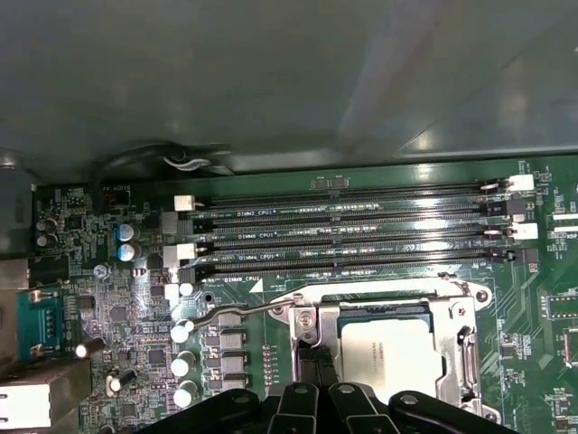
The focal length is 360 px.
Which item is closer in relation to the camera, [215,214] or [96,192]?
[96,192]

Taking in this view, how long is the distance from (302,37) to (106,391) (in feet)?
0.575

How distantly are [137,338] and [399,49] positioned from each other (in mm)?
161

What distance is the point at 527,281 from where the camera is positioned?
0.164 m

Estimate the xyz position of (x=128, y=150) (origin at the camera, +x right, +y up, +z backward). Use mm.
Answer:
(-57, 25, -127)

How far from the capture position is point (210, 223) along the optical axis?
16.5cm

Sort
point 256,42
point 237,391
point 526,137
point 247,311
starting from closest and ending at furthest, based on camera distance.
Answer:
point 256,42 → point 237,391 → point 526,137 → point 247,311

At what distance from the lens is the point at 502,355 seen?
163 mm

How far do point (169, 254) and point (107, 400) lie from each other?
0.249 ft

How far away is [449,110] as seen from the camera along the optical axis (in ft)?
0.340

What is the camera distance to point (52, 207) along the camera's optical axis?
0.560 feet

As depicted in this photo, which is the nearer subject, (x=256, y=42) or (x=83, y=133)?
(x=256, y=42)

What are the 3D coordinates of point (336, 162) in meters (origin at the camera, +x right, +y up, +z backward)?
(0.022, 0.027, -0.161)

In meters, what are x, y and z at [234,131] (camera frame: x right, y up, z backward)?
(-0.017, 0.029, -0.117)

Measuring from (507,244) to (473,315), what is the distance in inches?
1.36

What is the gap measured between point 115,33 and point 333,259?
0.412 feet

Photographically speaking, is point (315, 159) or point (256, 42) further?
point (315, 159)

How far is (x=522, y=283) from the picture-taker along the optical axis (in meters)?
0.164

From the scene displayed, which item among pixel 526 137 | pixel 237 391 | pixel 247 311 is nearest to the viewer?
pixel 237 391

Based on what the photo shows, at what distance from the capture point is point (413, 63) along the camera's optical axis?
75 millimetres

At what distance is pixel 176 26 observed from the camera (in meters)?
0.060

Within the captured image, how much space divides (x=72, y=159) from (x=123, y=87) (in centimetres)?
6.6

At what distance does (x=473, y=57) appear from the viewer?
0.072m
